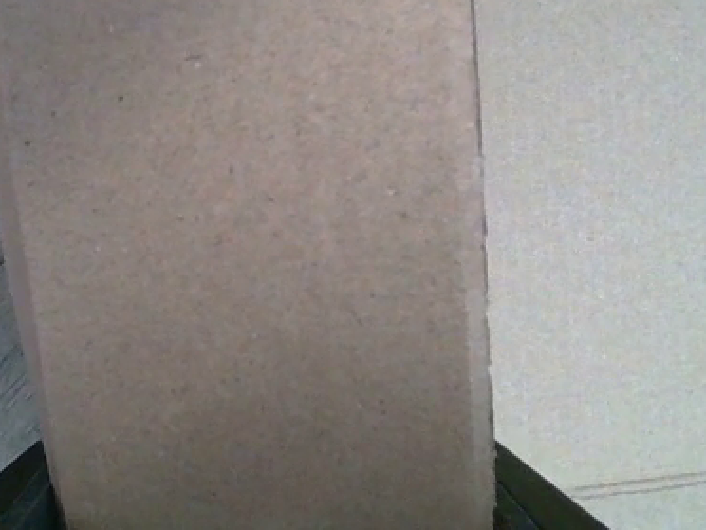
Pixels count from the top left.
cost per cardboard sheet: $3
How far off is the box at 234,181 from whoever took this picture?
Around 6.8 cm.
From the camera, how far is the surface at 169,331?
Around 7.0 cm.
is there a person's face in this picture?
no, there isn't
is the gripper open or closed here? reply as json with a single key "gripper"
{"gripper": "open"}
Which is closer to where the photo was taken from, the surface at 103,116 or the surface at 517,94?
The surface at 103,116.
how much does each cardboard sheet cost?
each cardboard sheet costs $3.
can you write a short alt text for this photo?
a close-up of a plain brown cardboard surface beside a paler one, with dark gripper parts at the bottom edge.
